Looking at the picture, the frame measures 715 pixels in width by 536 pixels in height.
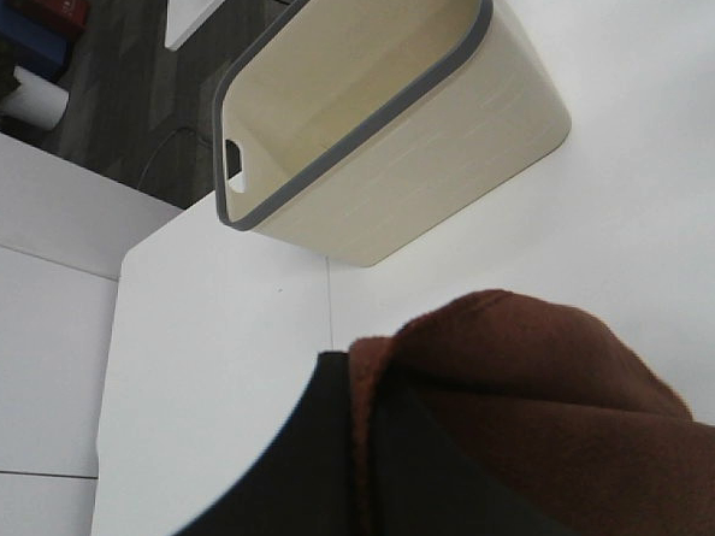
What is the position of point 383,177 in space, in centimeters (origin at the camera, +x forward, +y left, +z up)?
(60.8, -2.7, 9.3)

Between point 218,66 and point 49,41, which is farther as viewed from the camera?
point 49,41

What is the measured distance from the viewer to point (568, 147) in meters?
0.62

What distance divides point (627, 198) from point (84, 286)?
1.10 metres

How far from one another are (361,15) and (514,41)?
0.900ft

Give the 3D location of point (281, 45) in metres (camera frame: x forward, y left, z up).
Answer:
(0.740, 0.097, 0.282)

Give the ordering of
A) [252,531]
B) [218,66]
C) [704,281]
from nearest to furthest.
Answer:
[252,531] → [704,281] → [218,66]

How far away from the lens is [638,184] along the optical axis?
1.833 feet

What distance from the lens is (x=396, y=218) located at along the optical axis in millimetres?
679

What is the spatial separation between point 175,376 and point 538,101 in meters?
0.73

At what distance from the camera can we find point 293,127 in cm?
83.2

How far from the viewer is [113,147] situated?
12.491 ft

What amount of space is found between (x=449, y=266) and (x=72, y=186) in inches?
45.83

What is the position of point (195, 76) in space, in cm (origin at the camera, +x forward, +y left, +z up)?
(329.5, 91.2, 107.8)

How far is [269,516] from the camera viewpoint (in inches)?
2.63

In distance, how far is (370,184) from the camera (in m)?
0.61

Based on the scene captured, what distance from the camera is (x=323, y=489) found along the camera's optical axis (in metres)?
0.07

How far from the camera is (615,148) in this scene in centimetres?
58.4

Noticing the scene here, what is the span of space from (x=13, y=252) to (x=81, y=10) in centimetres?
470.4

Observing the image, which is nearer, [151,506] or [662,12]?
[662,12]

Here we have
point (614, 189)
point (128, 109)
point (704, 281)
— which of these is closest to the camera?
point (704, 281)

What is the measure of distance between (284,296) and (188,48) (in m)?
3.07

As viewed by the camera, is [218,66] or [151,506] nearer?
[151,506]
